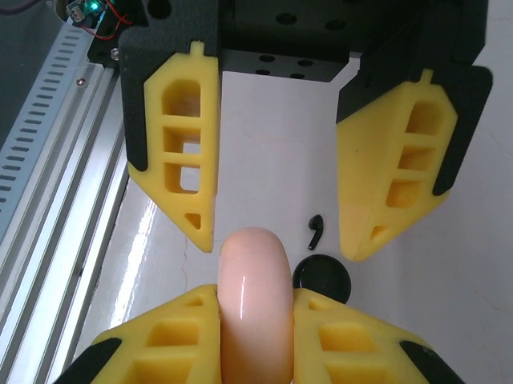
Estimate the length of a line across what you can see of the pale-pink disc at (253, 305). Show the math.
Real size ≈ 1.8 cm
Endpoints: (220, 305), (292, 305)
Size in the image = 292 - 220 = 72 px
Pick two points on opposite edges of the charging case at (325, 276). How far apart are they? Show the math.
Real size ≈ 4.8 cm
Endpoints: (296, 267), (350, 284)
Size in the image = √((350 - 296)² + (284 - 267)²) = 57 px
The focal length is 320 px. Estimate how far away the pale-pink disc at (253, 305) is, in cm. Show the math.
Depth = focal length × real size / size in the image = 320 × 1.8 / 72 = 8.0 cm
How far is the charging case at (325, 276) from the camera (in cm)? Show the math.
Depth = focal length × real size / size in the image = 320 × 4.8 / 57 = 26.9 cm
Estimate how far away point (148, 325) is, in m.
0.068
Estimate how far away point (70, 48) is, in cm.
36.7
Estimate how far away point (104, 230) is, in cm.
29.0
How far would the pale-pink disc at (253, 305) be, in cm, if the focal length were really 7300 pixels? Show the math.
Depth = focal length × real size / size in the image = 7300 × 1.8 / 72 = 182.5 cm
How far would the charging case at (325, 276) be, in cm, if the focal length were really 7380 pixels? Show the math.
Depth = focal length × real size / size in the image = 7380 × 4.8 / 57 = 621.5 cm
